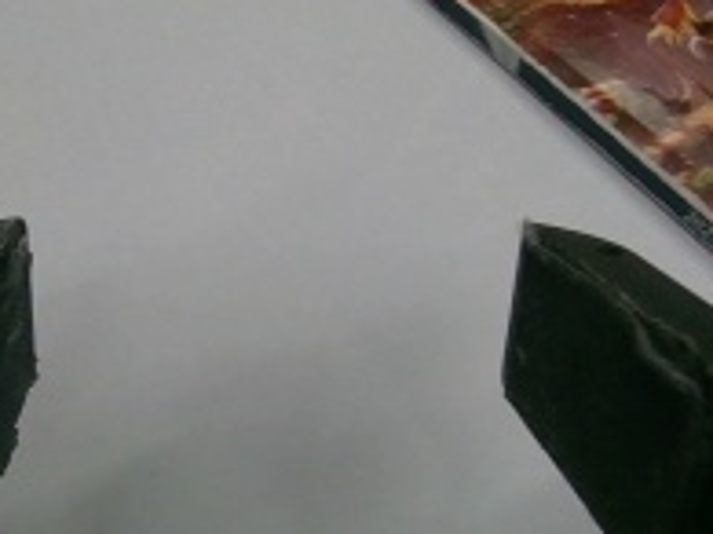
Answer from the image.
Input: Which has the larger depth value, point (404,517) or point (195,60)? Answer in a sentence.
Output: Between point (404,517) and point (195,60), the object deeper in the scene is point (195,60).
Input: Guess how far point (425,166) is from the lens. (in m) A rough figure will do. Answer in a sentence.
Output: Looking through the camera, point (425,166) is about 0.17 metres away.
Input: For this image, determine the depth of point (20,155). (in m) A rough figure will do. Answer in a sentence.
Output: The estimated depth of point (20,155) from the camera is 0.15 metres.
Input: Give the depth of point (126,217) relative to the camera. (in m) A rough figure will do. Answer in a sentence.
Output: Point (126,217) appears at a camera distance of 0.15 metres.
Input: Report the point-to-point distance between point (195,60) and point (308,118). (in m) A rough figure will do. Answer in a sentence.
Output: Going straight from point (195,60) to point (308,118) covers 0.03 metres.
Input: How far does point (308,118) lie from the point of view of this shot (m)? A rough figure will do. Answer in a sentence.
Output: From where the picture was taken, point (308,118) is about 0.17 metres away.
